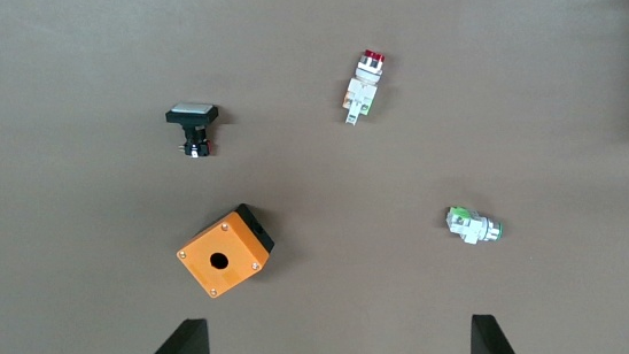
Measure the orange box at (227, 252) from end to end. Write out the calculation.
Real size ≈ 9.6 cm
Edges: (194, 278), (261, 227)
Size in pixels = √((261 − 194)² + (278 − 227)²) = 84 px
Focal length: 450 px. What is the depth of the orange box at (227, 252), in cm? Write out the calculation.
Depth = focal length × real size / size in pixels = 450 × 9.6 / 84 = 51.4 cm
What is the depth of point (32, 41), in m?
0.518
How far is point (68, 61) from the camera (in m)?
0.522
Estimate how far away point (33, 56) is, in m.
0.522
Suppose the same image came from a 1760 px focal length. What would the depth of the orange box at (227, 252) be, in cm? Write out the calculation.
Depth = focal length × real size / size in pixels = 1760 × 9.6 / 84 = 201.1 cm
